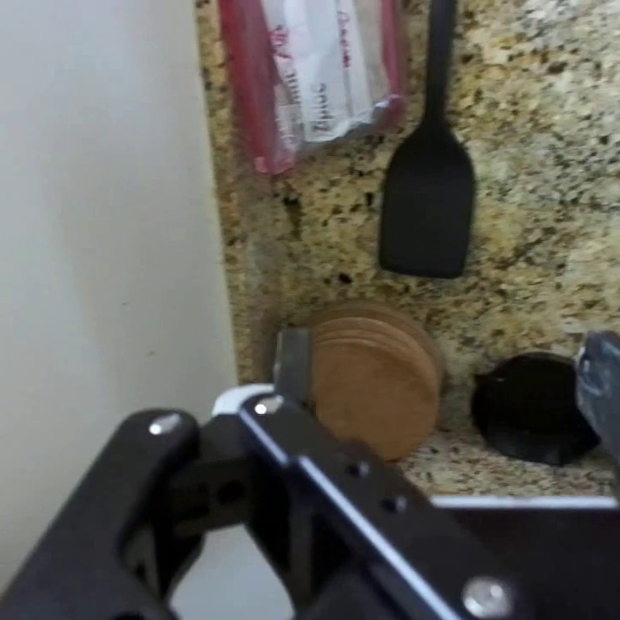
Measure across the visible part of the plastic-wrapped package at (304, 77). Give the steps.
Physical size ≈ 16.6 cm
Edge pixels: (232, 89), (403, 62)
Apparent size = √((403 - 232)² + (89 - 62)²) = 173 px
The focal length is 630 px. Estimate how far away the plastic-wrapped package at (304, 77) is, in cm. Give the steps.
Distance from the camera = focal length · physical size / apparent size = 630 · 16.6 / 173 = 60.5 cm
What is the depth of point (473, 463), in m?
0.795
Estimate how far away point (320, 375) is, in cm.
74.1
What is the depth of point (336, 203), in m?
0.717
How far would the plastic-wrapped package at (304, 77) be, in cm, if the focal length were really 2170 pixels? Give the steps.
Distance from the camera = focal length · physical size / apparent size = 2170 · 16.6 / 173 = 208.2 cm
